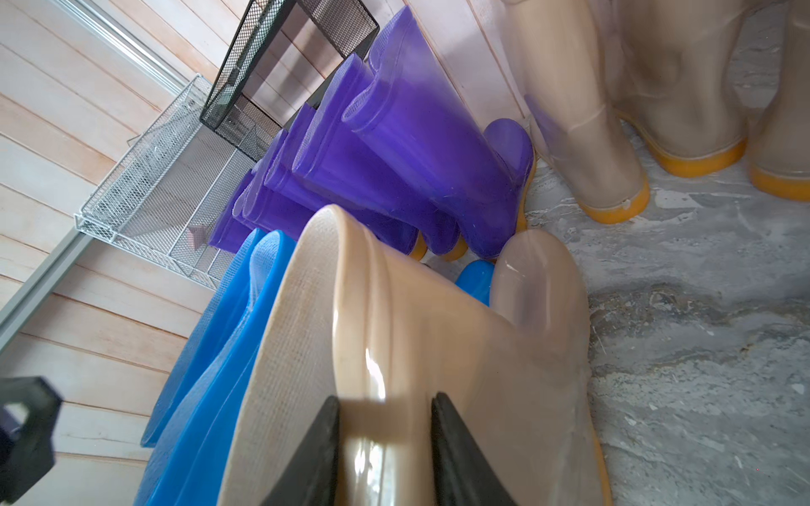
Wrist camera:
The beige rain boot near x=549, y=30: how far above or below the gripper axis, as the wrist camera sees it? Measure in m. Answer in a sentence. The beige rain boot near x=549, y=30 is 0.121 meters up.
How much do the fingers need to go left or right to get in line with the beige rain boot near x=549, y=30? Measure in m. Answer in a sentence. It's 0.094 meters to the right.
Tell me which way, left or right, the TCP should go for the end purple boot near x=465, y=167. Tell me briefly. From what I can see, right.
0.3 meters forward along the gripper axis — would that still leave it short of the end purple boot near x=465, y=167? No
How much up-down offset separates the end purple boot near x=465, y=167 from the TCP's approach line in the tool frame? Measure in m. Tell me briefly. Estimate: 0.031 meters up.
How much reach is still needed along the approach axis to get level with the beige rain boot near x=549, y=30? Measure in m. Tell me briefly. About 0.142 meters along the axis.
